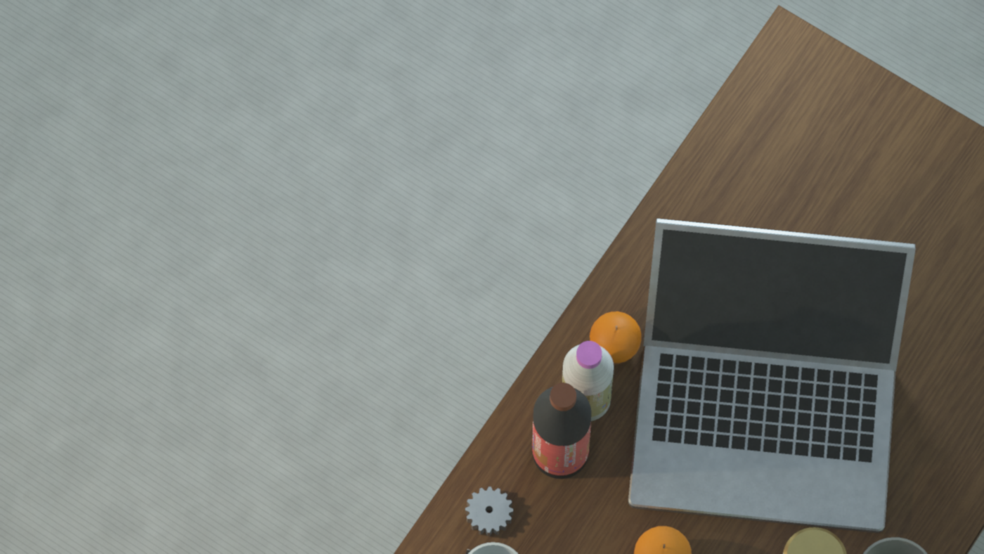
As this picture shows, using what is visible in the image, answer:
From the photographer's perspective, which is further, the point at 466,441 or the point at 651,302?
the point at 466,441

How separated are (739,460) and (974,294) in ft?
1.190

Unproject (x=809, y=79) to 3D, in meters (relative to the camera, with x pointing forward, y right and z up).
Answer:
(4.395, 0.395, 0.247)

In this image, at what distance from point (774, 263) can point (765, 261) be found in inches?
0.40

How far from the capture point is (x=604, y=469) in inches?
166.02

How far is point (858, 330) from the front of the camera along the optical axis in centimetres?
421.4

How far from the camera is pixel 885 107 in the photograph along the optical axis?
4381 millimetres

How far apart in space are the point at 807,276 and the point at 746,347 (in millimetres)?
132

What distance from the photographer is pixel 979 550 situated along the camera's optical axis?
190.79 inches

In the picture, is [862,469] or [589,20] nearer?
[862,469]

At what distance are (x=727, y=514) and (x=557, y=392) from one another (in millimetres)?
300

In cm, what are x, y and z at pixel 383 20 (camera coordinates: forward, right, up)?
(513.0, -15.8, 37.3)

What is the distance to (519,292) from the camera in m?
4.981

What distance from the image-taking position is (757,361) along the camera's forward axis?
4.252 metres

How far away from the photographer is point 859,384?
13.909 feet

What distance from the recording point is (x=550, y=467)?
4.179m

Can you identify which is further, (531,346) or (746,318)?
(531,346)
